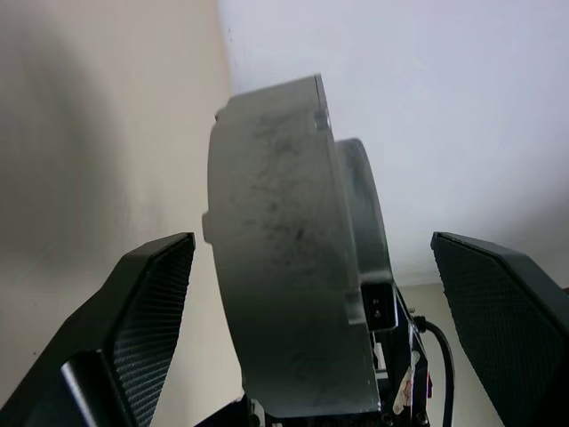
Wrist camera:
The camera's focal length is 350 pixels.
Comparing the point at (548, 320) and the point at (339, 394), the smaller distance from the camera belongs to the point at (548, 320).
Ranking the point at (540, 313) and the point at (222, 132) by depth, the farther comes out as the point at (222, 132).
Along the camera's viewing axis, the point at (523, 271) is 0.07 m out.
The scene depth at the point at (292, 382) is 0.08 m.
Relative to the camera, the point at (336, 337) sits at a depth of 0.08 m.
The vector from the point at (336, 337) to the point at (292, 382) has a length of 0.02 m.
